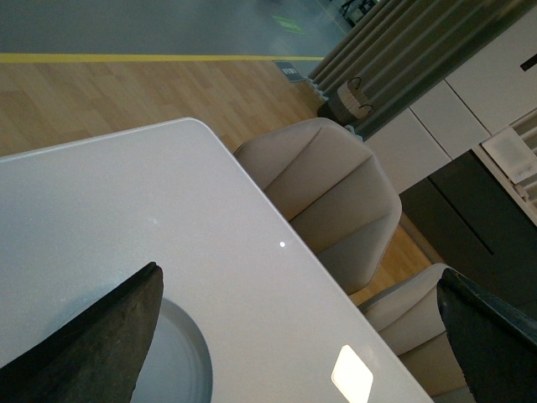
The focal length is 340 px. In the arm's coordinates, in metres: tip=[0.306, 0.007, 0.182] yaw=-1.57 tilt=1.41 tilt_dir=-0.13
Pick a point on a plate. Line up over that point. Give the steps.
Plate: at (180, 361)
Spot straight below the gripper: below the picture
Error right in the picture: about 0.142 m
Error up in the picture: about 0.125 m
Picture right, in the arm's axes = (cos(yaw), sin(yaw)) = (cos(-1.57), sin(-1.57)) = (0.001, -1.000)
Picture up, in the arm's axes = (-sin(yaw), cos(yaw)) = (1.000, 0.001)
Move = error right * picture right + error up * picture up = 0.142 * (0.001, -1.000) + 0.125 * (1.000, 0.001) = (0.125, -0.142) m
Target = tip + move = (0.306, 0.007) + (0.125, -0.142) = (0.431, -0.135) m
Distance to move = sqrt(0.125^2 + (-0.142)^2) = 0.189 m
Lined up before the move (within 0.02 m)? 0.189 >= 0.02, so no
